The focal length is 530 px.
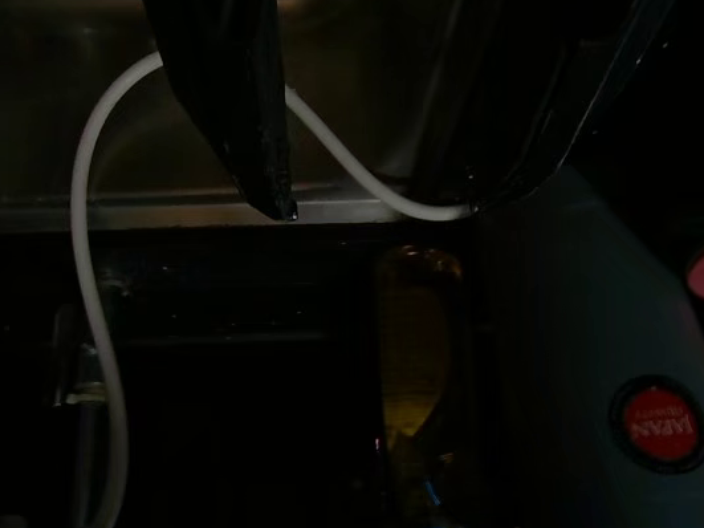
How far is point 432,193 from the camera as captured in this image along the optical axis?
372 mm

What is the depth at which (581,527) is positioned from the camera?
25.6 centimetres

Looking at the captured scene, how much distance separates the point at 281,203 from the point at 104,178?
1.158 ft

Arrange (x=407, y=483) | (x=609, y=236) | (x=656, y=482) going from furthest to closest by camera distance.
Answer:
(x=407, y=483), (x=609, y=236), (x=656, y=482)

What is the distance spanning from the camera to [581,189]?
310mm

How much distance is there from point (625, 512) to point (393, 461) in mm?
175

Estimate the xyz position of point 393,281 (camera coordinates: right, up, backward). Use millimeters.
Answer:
(33, -15, -433)

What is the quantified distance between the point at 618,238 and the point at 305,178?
219 mm

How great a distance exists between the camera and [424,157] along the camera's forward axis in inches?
14.01

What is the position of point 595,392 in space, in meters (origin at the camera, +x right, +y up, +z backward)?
(0.125, -0.066, -0.269)

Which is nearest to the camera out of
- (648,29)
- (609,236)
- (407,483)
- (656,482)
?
(648,29)

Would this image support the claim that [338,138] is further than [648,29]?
Yes

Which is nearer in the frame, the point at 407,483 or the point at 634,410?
the point at 634,410

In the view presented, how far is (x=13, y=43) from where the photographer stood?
42.0 cm

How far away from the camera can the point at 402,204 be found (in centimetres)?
36.8

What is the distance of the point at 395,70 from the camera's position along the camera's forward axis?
0.358 meters

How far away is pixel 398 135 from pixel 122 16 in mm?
256

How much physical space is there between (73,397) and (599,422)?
13.70 inches

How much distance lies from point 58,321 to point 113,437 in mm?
101

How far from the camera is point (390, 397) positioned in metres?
0.402

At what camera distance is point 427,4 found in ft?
0.972

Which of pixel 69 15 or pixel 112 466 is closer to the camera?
pixel 112 466

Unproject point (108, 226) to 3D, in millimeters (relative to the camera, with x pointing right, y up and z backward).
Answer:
(-190, 30, -402)
